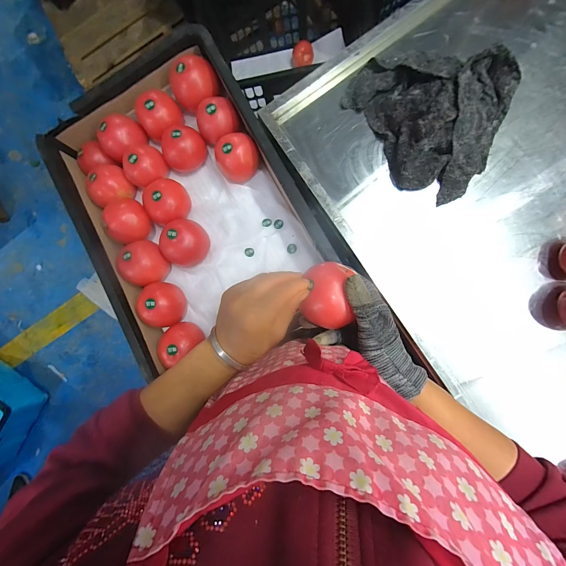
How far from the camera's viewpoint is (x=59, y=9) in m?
1.294

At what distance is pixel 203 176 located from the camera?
0.481 m

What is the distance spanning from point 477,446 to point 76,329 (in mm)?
1651

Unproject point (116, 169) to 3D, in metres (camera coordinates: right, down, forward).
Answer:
(-0.287, -0.196, 0.467)

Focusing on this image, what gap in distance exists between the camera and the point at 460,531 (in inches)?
5.31

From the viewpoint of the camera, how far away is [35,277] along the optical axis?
1.382 meters

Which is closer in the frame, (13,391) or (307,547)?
(307,547)

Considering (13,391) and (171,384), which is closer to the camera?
(171,384)

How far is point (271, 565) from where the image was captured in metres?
0.129

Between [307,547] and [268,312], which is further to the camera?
[268,312]

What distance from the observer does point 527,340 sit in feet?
2.115

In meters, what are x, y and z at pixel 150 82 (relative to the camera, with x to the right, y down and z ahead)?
(-0.225, -0.340, 0.458)

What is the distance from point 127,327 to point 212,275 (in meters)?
0.151

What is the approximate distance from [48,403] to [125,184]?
1.486 m

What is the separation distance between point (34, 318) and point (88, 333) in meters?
0.336

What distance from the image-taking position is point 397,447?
16.8 cm

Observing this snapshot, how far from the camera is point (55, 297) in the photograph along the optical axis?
4.633 ft

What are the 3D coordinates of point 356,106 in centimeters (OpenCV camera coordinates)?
(12.2, -29.0, 44.4)

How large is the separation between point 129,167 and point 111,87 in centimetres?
13.2

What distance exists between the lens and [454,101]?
14.99 inches

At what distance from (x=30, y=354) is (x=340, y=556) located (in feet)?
5.988

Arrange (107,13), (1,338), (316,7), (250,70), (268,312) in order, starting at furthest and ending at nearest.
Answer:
(1,338), (107,13), (250,70), (316,7), (268,312)

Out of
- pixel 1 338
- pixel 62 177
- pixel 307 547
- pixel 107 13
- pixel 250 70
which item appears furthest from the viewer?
pixel 1 338
